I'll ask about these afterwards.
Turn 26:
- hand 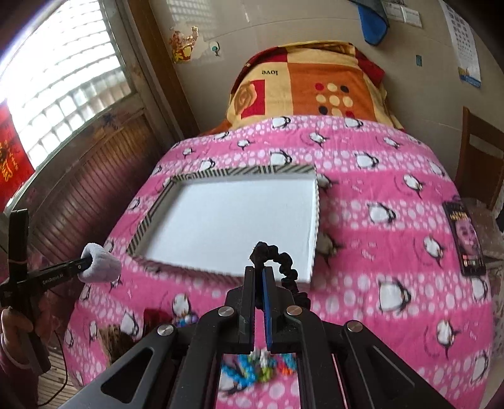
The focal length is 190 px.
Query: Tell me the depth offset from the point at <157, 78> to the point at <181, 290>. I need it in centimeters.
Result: -29.4 centimetres
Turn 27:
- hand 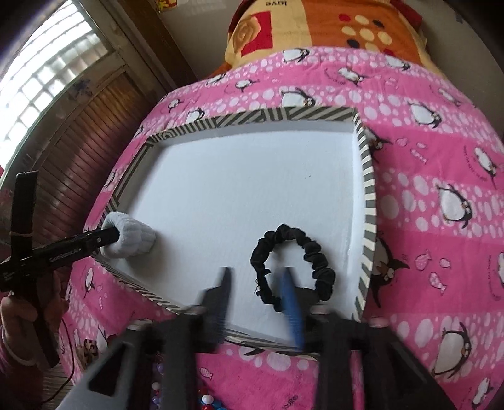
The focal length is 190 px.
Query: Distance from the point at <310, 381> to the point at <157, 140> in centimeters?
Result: 39.1 centimetres
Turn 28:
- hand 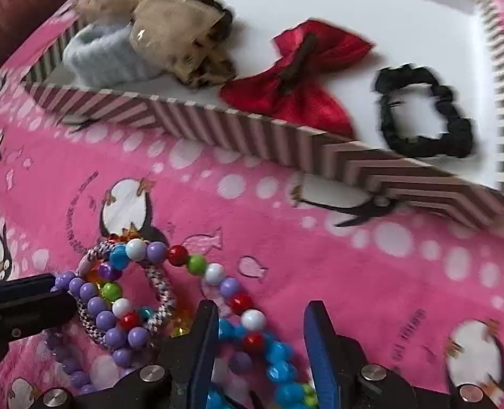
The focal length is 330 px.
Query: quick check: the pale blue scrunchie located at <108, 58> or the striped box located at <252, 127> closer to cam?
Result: the striped box
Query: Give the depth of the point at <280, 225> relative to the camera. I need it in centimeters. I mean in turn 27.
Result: 15.6 centimetres
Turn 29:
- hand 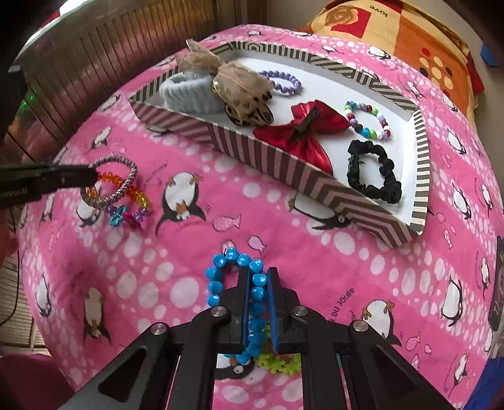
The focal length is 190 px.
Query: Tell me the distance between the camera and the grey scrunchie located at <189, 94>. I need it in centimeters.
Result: 15.7 centimetres
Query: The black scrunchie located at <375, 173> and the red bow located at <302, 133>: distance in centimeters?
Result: 8.0 centimetres
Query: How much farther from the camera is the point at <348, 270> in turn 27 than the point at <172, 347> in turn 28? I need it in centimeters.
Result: 4.6 centimetres
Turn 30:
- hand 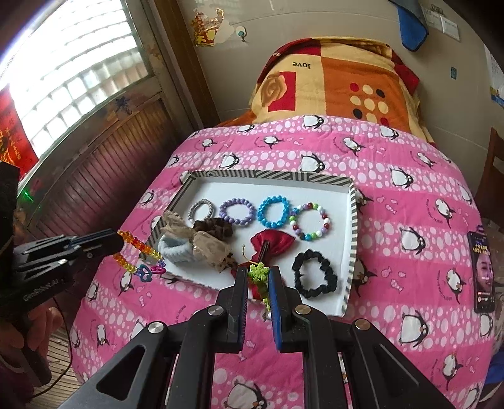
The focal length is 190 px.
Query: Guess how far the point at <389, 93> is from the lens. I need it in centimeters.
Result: 35.6 centimetres
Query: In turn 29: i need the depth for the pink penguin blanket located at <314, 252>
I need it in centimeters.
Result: 13.6 centimetres
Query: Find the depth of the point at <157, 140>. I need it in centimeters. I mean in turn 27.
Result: 29.5 centimetres
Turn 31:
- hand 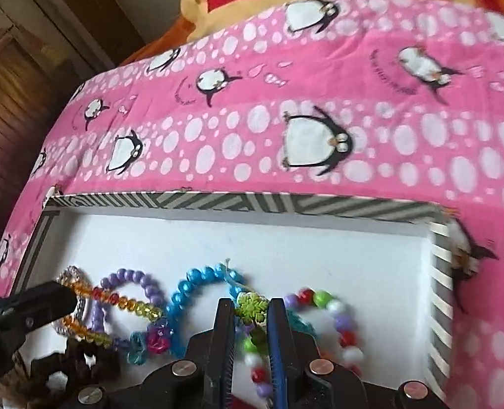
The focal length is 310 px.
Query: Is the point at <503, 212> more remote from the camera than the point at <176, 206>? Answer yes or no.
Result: no
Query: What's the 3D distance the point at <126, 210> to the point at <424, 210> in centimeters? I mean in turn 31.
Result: 21.6 centimetres
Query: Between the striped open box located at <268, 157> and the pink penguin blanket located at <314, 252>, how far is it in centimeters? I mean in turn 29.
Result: 7.6 centimetres
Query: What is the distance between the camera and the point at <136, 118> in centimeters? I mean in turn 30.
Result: 49.3 centimetres
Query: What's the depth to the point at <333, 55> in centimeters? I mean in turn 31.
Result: 23.0 centimetres
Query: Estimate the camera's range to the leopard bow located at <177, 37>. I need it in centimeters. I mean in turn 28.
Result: 15.6 centimetres
